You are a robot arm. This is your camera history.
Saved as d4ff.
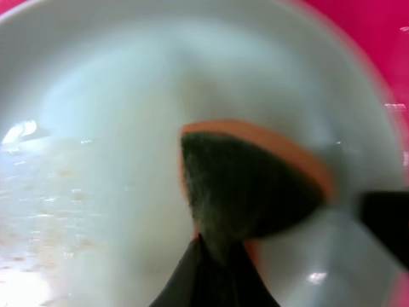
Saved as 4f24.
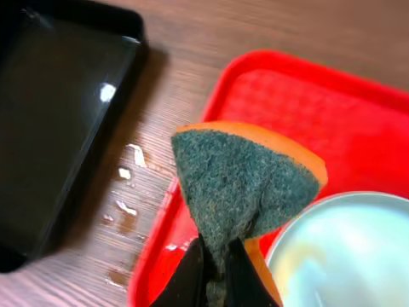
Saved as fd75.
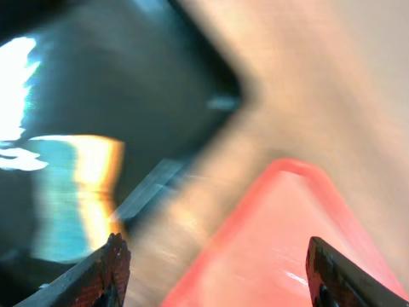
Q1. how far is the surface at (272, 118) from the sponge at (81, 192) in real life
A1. roughly 23.1 centimeters

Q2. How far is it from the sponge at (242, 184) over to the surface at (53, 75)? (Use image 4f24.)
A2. roughly 31.4 centimeters

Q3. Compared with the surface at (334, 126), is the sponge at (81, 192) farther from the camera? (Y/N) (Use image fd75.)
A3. N

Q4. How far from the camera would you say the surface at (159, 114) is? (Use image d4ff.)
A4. roughly 10.6 centimeters

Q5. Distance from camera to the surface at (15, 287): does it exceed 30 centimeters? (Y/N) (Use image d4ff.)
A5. N

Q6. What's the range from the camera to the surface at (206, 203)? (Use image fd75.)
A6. roughly 29.1 centimeters

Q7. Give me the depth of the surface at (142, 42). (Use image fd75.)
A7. roughly 27.4 centimeters

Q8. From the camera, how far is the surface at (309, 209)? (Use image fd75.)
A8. roughly 35.5 centimeters

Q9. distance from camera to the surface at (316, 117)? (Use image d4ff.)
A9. roughly 11.5 centimeters

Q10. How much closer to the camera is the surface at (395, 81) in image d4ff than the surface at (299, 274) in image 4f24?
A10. 10.5 centimeters

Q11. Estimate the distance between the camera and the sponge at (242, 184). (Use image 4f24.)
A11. roughly 9.0 centimeters

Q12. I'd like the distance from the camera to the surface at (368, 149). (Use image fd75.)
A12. roughly 43.1 centimeters

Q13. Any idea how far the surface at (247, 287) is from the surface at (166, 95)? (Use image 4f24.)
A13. roughly 26.4 centimeters

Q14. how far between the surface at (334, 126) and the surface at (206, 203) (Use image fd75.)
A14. roughly 23.6 centimeters

